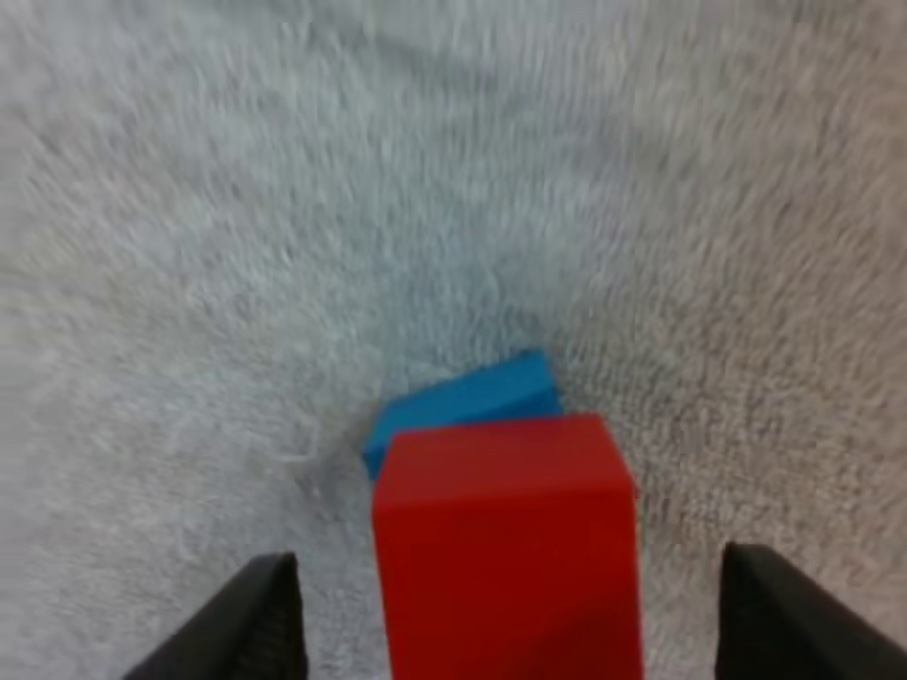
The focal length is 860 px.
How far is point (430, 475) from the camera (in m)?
0.131
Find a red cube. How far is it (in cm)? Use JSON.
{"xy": [503, 544], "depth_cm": 12.1}
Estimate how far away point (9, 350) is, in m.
0.199
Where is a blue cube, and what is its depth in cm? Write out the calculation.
Location: (468, 401)
Edges: (363, 445), (553, 379)
Size in pixels = √((553 − 363)² + (445 − 379)²) = 201 px
Real size ≈ 4.0 cm
Distance from the camera = focal length × real size ÷ size in pixels = 860 × 4.0 ÷ 201 = 17.1 cm
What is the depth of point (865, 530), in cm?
21.0
